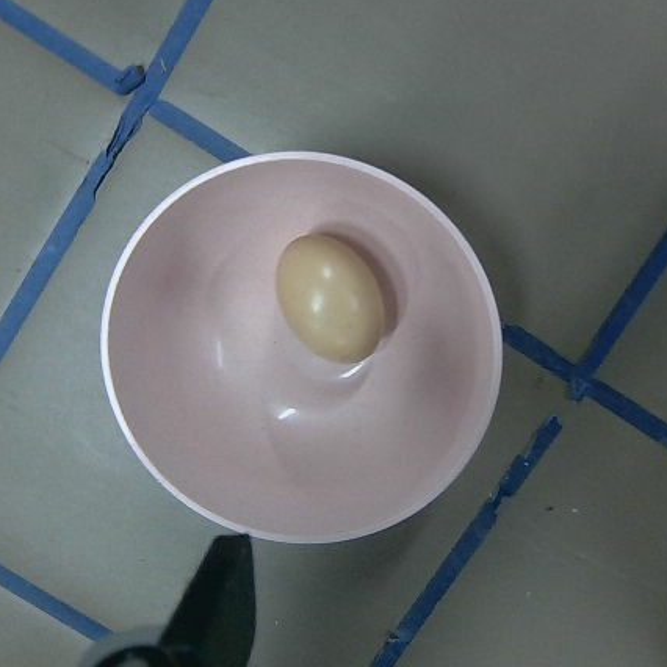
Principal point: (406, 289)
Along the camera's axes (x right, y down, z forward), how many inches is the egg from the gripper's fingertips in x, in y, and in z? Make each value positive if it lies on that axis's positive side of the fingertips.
(-1.7, -2.3, 5.4)
